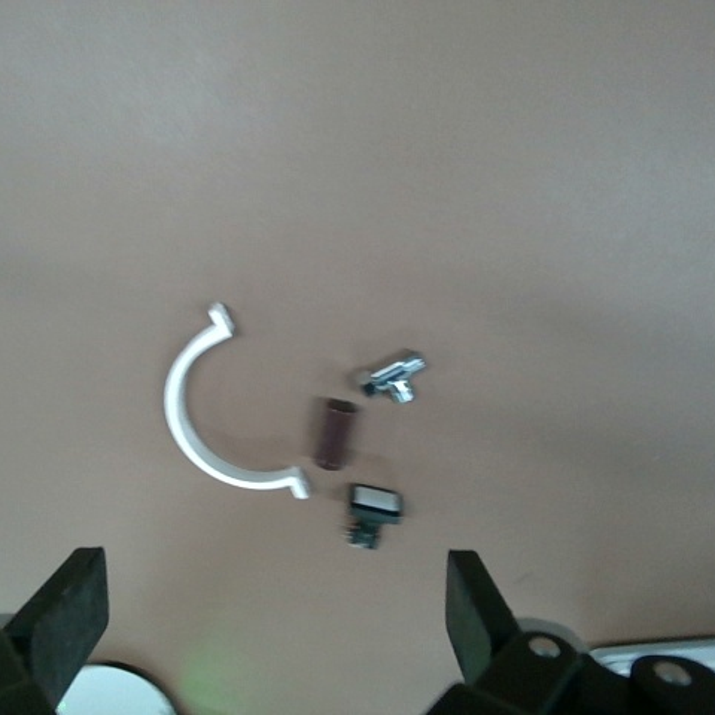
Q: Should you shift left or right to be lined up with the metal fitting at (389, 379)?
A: right
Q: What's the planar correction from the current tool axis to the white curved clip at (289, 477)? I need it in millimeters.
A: left by 13 millimeters, down by 80 millimeters
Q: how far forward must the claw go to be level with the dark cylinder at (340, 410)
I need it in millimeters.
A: approximately 362 millimeters
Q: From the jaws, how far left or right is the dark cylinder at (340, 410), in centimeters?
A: right by 3 centimeters
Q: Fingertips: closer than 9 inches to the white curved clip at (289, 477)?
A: no
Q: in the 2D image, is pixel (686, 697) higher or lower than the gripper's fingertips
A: lower
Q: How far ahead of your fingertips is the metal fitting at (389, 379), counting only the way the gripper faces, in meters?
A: approximately 0.35 meters
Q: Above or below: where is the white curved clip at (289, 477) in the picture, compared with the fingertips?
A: above
